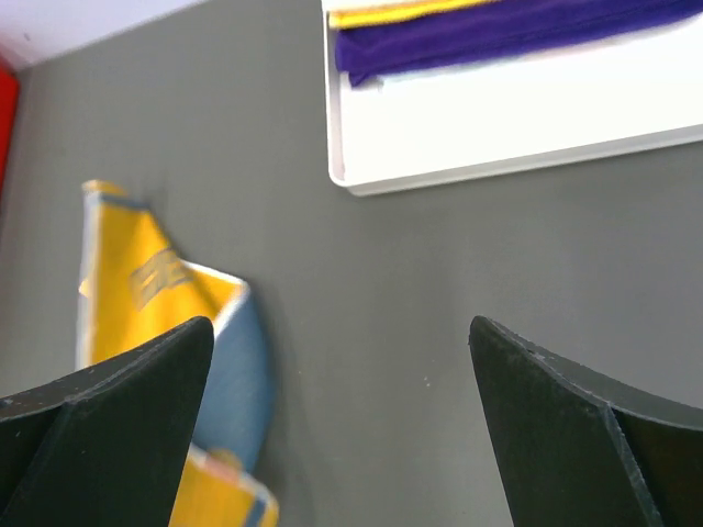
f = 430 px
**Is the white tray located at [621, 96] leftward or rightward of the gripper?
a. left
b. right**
b

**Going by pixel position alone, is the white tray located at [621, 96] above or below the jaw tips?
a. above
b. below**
a

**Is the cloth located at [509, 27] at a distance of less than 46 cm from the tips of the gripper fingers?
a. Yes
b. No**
a

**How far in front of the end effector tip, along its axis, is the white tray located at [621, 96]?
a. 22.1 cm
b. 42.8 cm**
a

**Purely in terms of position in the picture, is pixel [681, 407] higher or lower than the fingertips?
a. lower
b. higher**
a

